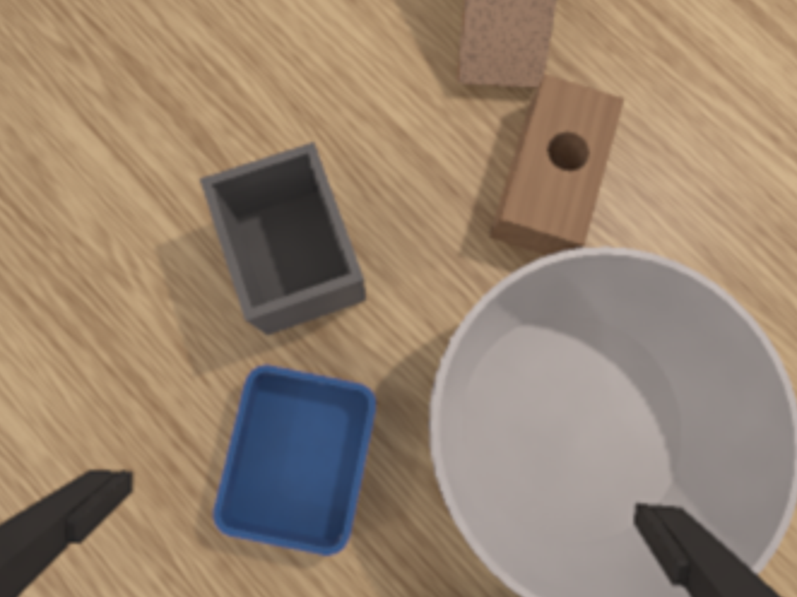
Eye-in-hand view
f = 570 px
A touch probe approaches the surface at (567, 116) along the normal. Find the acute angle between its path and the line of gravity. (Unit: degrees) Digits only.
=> 0
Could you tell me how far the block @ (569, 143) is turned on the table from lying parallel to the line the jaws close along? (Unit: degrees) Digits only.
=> 75
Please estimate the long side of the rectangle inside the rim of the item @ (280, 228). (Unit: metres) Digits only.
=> 0.078
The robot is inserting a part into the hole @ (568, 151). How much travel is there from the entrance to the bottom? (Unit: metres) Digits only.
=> 0.036
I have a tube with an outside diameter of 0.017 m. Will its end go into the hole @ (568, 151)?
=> yep
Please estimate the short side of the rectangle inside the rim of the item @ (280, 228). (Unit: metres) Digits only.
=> 0.059
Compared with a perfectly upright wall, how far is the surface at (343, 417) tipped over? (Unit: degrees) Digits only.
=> 90
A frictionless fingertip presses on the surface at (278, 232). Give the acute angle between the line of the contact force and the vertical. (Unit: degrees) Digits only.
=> 0
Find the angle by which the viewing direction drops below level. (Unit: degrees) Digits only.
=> 79
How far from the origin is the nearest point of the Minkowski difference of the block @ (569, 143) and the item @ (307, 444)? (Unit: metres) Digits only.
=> 0.134
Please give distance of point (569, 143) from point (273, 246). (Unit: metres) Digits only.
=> 0.212
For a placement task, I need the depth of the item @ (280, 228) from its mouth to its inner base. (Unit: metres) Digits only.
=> 0.060
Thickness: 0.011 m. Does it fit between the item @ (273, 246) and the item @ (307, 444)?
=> yep
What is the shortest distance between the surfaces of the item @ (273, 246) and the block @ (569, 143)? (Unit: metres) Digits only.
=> 0.095
